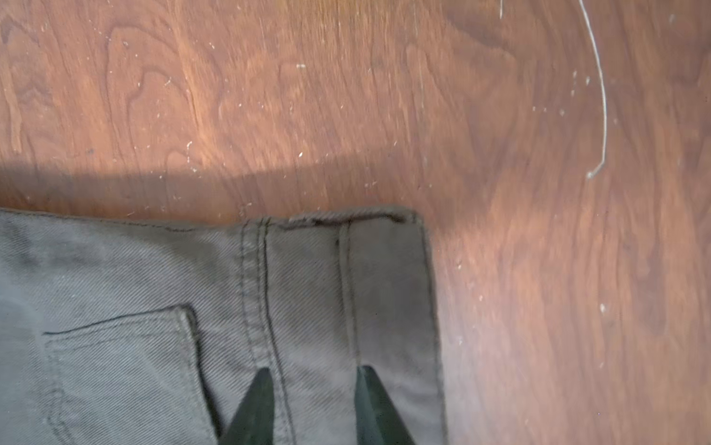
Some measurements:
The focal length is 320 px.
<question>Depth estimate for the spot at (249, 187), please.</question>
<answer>Roughly 6.6 in.</answer>
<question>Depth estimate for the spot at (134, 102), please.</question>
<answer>Roughly 6.5 in.</answer>
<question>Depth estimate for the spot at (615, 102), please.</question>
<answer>Roughly 6.2 in.</answer>
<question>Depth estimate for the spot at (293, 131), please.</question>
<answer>Roughly 6.4 in.</answer>
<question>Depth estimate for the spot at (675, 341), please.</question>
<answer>Roughly 6.5 in.</answer>
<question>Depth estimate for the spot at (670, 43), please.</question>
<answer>Roughly 6.0 in.</answer>
